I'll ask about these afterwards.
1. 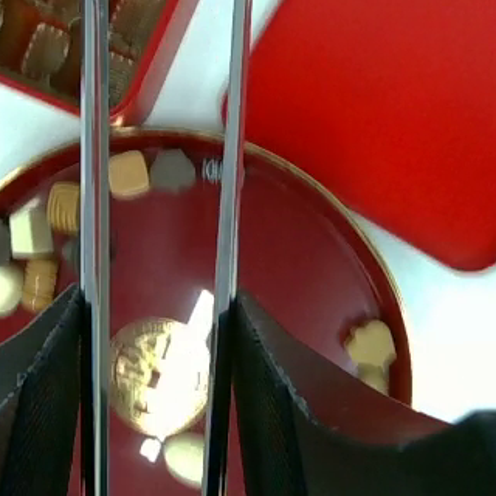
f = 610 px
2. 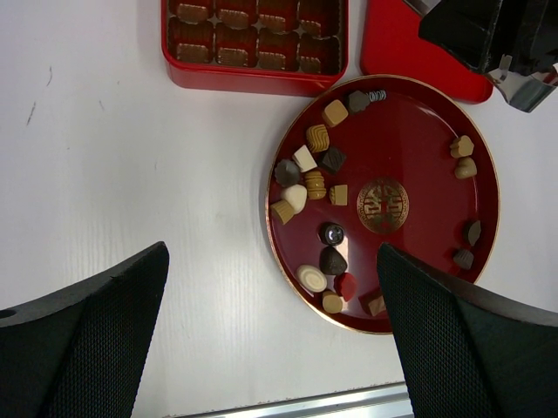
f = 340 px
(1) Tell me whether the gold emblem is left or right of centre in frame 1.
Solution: left
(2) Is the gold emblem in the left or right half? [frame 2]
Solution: right
